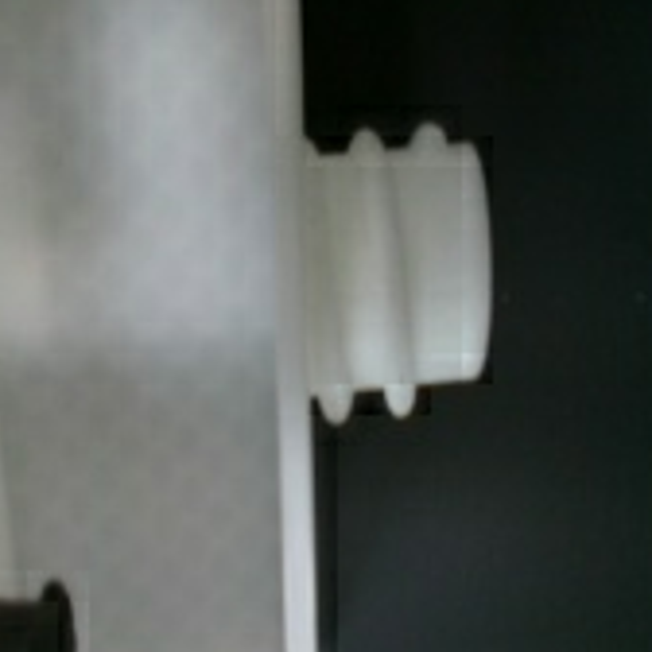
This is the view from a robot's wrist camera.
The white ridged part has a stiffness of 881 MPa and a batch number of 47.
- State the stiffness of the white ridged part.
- 881 MPa
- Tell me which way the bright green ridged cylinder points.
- It points right, but it's white, not green.
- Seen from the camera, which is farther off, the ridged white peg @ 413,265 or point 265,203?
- Point 265,203
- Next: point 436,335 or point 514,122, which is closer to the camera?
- Point 436,335
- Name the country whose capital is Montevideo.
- Montevideo is the capital of Uruguay.
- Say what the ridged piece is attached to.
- The ridged piece sticks out from the right edge of a large pale grey-white surface.
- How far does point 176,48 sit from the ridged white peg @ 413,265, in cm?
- 5.3 centimeters
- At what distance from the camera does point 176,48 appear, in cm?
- 11.2 centimeters
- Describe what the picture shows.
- A blurry close-up shows a white, threaded-looking cylinder sticking out sideways from a pale surface against a dark background, with a dark object at the bottom left corner.
